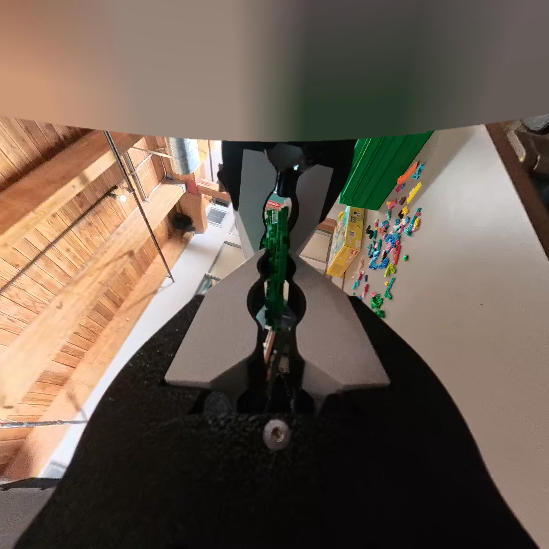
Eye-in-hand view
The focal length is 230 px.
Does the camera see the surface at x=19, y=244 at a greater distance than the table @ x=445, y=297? yes
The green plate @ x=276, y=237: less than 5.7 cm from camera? no
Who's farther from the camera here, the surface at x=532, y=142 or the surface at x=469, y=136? the surface at x=532, y=142
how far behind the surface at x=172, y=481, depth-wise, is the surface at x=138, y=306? approximately 405.7 cm
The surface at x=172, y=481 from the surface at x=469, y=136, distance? approximately 58.1 cm
